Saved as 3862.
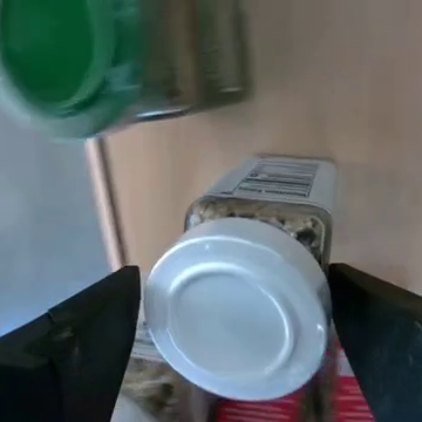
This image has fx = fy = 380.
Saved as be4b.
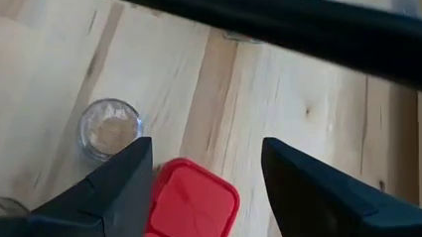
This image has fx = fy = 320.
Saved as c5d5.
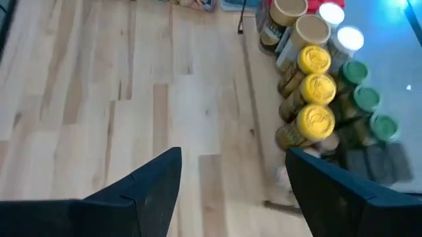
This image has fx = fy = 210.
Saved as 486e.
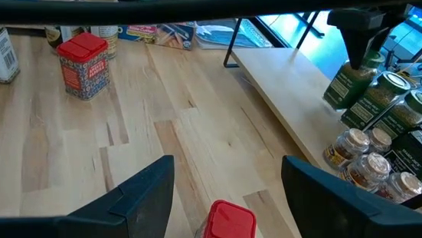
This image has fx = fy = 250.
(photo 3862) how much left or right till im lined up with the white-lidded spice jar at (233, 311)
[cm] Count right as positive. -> -0.3
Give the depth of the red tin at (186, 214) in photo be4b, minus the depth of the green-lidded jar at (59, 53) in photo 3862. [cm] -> 8.5
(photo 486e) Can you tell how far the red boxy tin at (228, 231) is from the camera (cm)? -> 23.1
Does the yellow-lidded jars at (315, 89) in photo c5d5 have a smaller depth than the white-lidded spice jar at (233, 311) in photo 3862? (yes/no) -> no
